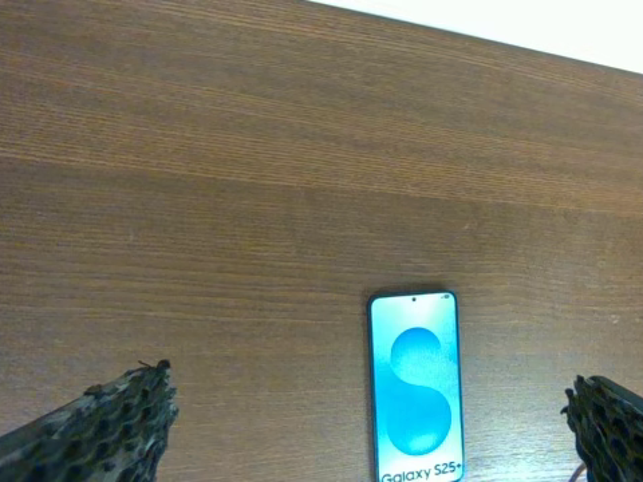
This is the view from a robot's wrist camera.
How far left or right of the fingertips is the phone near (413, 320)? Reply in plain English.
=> 1.1 inches right, approximately.
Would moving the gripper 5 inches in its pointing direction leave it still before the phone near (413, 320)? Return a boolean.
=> true
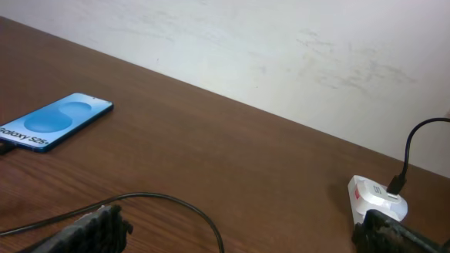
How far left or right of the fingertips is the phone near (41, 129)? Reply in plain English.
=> 11.1 inches left, approximately.
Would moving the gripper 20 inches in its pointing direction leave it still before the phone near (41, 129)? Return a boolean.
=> false
